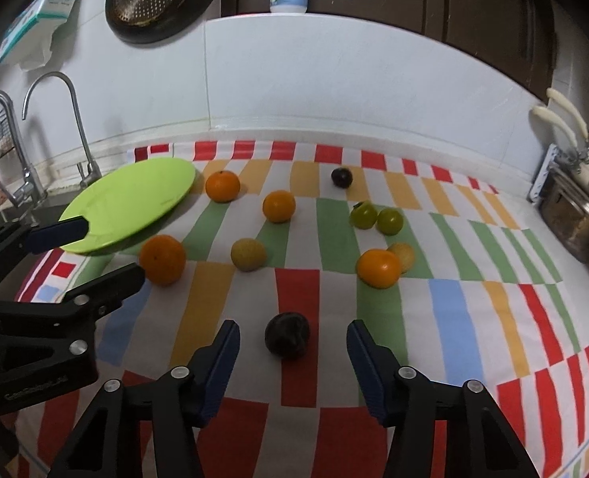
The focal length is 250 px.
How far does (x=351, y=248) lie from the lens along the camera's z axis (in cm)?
22.6

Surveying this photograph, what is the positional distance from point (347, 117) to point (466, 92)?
0.235 m

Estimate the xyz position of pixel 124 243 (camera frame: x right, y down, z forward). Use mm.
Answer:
(-184, 1, 221)

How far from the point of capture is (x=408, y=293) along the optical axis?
187 millimetres

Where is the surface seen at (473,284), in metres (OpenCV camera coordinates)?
(0.180, 0.041, 0.196)

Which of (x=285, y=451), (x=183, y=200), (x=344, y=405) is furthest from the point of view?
(x=183, y=200)

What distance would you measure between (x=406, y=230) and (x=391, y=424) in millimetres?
228

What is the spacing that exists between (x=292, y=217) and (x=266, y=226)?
31mm

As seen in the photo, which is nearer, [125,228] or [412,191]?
[125,228]

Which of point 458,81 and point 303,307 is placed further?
point 458,81

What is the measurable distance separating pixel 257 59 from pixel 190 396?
0.415 metres

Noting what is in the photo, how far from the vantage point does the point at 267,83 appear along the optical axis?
33.5cm

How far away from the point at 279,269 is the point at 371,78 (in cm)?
33.5

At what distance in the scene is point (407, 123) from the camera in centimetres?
36.2

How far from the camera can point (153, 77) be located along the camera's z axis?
1.017 ft

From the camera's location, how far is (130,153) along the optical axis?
0.383 metres

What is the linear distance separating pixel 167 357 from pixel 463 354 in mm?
220

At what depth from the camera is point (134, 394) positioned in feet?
0.188

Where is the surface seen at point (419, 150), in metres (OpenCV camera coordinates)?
(0.220, -0.160, 0.375)

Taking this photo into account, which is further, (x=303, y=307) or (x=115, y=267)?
(x=115, y=267)

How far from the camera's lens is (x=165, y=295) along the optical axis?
0.176m

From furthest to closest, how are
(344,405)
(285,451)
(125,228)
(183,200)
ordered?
1. (183,200)
2. (125,228)
3. (344,405)
4. (285,451)

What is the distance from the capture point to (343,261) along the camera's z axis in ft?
0.696
